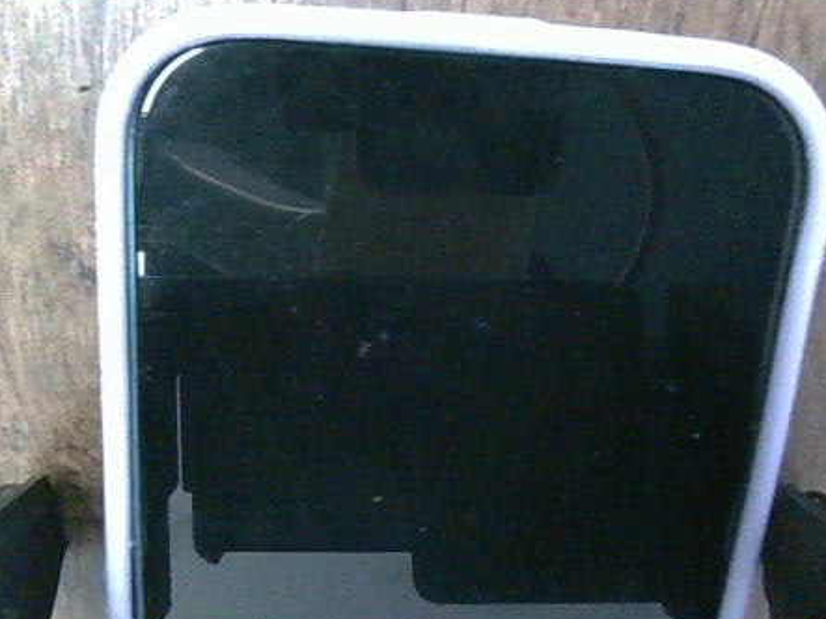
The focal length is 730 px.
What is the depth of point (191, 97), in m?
0.074
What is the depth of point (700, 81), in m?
0.075
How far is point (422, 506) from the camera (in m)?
0.087
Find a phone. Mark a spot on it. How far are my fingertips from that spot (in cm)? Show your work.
Where the fingertips would meet: at (424, 534), depth: about 9.5 cm
Phone: at (459, 282), depth: about 8.1 cm
Forward = object depth - fingertip depth = 8.1 - 9.5 = -1.4 cm
Right of the fingertips: about 0.4 cm
Down from the fingertips: about -3.3 cm
Total distance = sqrt(forward^2 + right^2 + down^2) = sqrt((-1.4)^2 + 0.4^2 + (-3.3)^2) = 3.6 cm
